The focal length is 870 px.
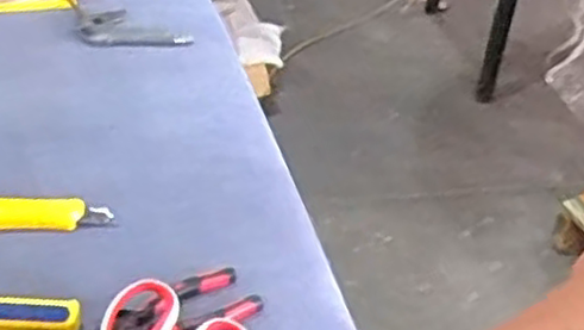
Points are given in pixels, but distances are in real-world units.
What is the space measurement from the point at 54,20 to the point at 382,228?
116.0cm

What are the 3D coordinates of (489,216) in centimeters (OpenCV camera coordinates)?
(46.5, 12.0, 213.1)

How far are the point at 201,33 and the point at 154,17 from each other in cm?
6.9

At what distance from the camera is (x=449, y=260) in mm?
1943

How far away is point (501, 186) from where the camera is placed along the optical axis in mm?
2282

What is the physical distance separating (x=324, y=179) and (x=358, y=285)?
449 millimetres

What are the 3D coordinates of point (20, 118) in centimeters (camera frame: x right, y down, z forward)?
(-28.4, -4.8, 88.8)

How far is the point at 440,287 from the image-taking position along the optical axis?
6.064ft

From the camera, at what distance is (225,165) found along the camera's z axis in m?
0.86

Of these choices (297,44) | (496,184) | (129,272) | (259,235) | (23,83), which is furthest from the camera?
(297,44)

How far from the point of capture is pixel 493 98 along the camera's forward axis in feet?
8.59

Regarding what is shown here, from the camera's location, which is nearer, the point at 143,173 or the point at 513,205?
the point at 143,173

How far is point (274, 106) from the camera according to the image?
2.38m

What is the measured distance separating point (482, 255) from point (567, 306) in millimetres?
1707

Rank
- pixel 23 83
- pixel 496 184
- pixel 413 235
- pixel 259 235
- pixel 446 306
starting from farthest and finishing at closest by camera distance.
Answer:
1. pixel 496 184
2. pixel 413 235
3. pixel 446 306
4. pixel 23 83
5. pixel 259 235

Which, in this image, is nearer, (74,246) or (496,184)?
(74,246)

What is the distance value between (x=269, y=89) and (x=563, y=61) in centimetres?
76.5

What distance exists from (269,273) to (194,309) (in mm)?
81

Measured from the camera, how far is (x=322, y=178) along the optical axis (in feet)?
7.31

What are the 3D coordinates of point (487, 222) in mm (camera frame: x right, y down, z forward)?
(455, 133, 2110)

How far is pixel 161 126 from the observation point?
91.7cm

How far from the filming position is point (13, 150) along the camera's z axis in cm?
83.8

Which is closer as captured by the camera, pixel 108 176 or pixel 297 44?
pixel 108 176
